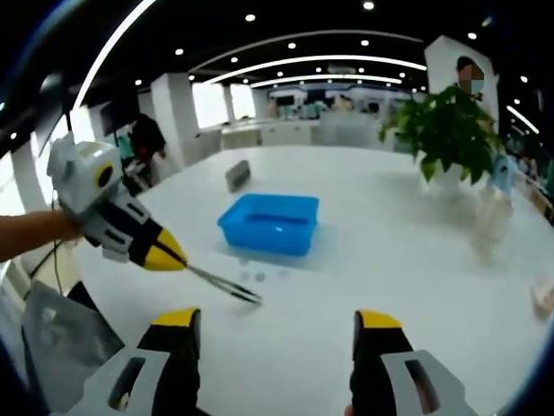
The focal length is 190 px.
### Tell me the distance from the viewpoint to the spot at <180, 185>.
Looks like 29.1 in.

### Please tell me the depth of the spot at <272, 292> as seen from the camera.
Maybe 10.0 in.

### Of the spot at <280, 263> and the spot at <380, 322>, which is a longer way from the camera?
Probably the spot at <280, 263>.

### checking depth order, the spot at <364, 92> or the spot at <241, 345> nearer the camera?
The spot at <241, 345> is nearer.

